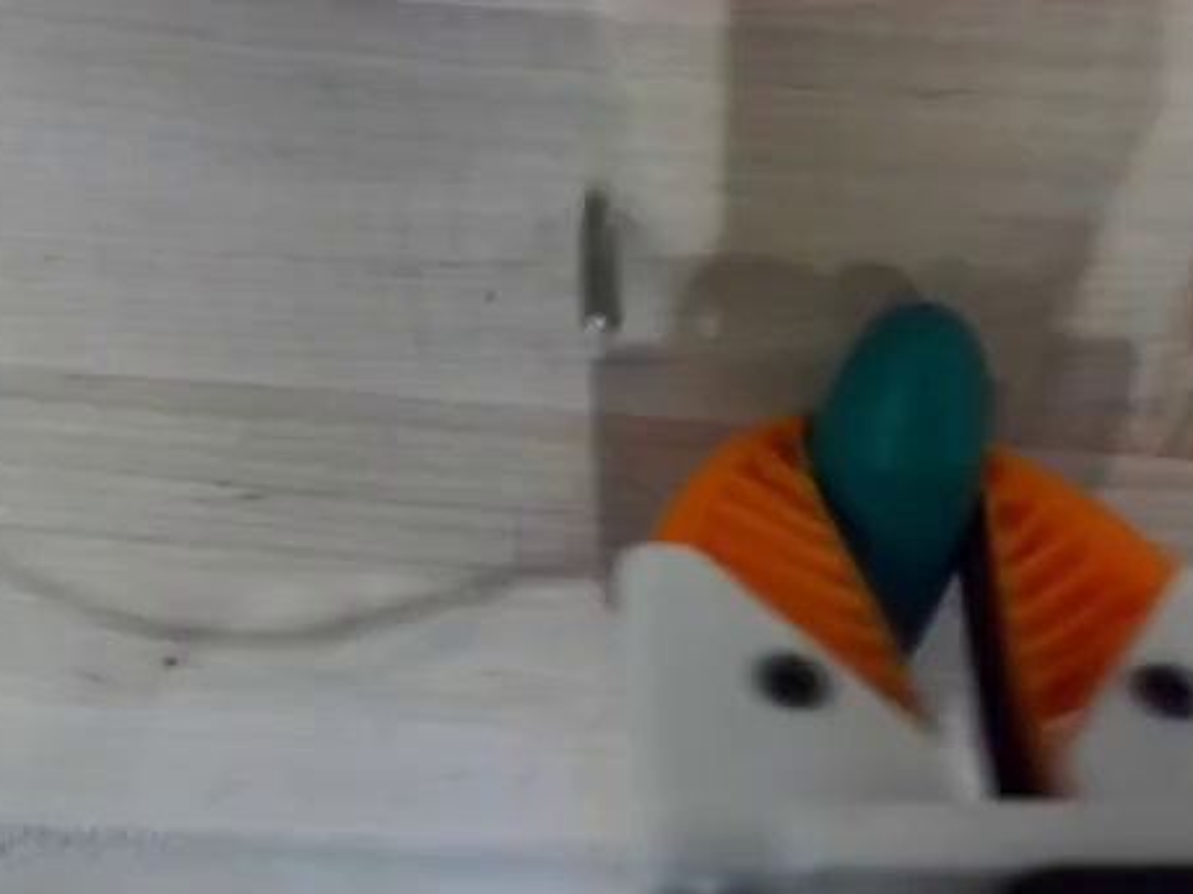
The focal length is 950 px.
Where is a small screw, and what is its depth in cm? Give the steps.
Pixel: (593, 261)
Edge pixels: (600, 185), (600, 331)
Size in the image = 331 - 185 = 146 px
True size: about 2.6 cm
Depth = focal length * true size / size in the image = 950 * 2.6 / 146 = 16.9 cm
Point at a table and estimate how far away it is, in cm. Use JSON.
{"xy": [206, 310], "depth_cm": 17.4}
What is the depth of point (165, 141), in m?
0.161
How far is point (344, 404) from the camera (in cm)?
18.3
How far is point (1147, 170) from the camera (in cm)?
16.7
